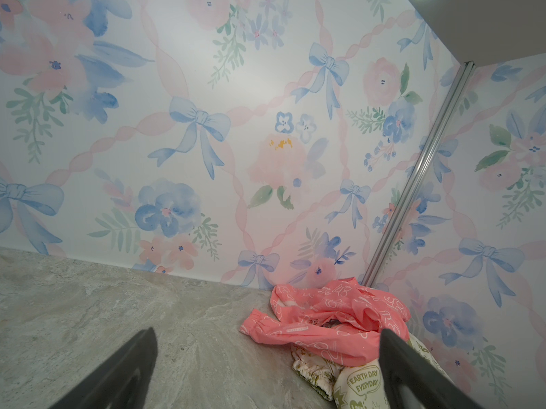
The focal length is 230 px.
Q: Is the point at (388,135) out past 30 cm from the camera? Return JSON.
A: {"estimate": true}
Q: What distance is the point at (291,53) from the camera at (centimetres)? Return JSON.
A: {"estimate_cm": 60.8}
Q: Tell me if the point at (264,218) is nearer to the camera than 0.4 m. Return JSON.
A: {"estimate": false}
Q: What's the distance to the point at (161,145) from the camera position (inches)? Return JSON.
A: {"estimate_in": 20.5}
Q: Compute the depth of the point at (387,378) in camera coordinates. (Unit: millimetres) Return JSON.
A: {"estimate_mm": 87}
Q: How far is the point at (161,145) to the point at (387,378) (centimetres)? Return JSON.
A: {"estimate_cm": 56.0}
